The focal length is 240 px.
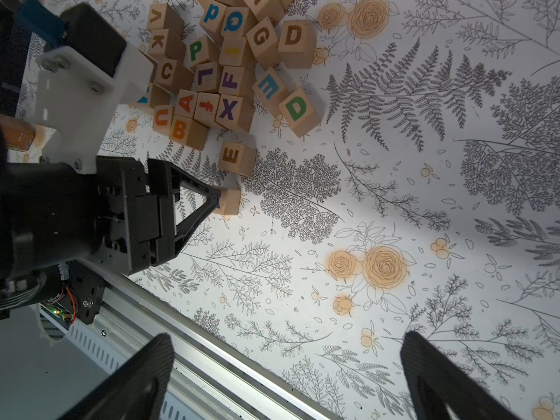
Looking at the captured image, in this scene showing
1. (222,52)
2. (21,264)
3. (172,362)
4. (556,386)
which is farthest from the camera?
(222,52)

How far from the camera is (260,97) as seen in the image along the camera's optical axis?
25.0 centimetres

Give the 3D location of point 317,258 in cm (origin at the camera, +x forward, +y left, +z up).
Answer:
(25.1, -4.1, -4.9)

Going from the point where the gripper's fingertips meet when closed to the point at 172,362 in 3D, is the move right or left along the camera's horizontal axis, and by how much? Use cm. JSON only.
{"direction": "left", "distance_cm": 4.8}

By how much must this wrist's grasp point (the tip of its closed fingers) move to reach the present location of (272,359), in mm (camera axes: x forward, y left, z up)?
(171, 11, -107)

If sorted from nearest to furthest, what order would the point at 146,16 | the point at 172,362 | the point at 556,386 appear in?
the point at 172,362
the point at 556,386
the point at 146,16

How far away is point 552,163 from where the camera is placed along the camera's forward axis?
18.6cm

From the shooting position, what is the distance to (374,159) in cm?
23.3

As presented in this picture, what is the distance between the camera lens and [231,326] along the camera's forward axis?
0.285 meters

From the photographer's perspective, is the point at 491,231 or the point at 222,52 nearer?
the point at 491,231

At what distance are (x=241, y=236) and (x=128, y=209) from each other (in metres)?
0.155

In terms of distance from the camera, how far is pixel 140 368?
0.258 ft

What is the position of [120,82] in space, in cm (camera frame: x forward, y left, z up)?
(15.2, 10.1, 7.6)

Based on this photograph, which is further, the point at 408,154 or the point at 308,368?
the point at 308,368

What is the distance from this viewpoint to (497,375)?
0.636 ft

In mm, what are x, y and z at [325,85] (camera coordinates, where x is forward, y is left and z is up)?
(253, -49, 125)

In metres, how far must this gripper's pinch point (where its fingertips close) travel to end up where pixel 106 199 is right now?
0.132

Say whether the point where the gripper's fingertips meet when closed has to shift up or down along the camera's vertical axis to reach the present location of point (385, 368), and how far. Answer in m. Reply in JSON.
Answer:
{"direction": "down", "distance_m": 0.092}

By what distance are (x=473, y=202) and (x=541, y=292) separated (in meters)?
0.082

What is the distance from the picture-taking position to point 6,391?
0.438 m

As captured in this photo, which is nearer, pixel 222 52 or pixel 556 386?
pixel 556 386

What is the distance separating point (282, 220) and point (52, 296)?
39.4 cm

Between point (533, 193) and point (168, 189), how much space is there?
286 mm

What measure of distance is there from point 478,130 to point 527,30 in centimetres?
8.3

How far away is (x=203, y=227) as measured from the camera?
0.303 meters

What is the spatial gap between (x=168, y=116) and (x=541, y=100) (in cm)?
36.6

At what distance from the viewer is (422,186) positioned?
218 millimetres
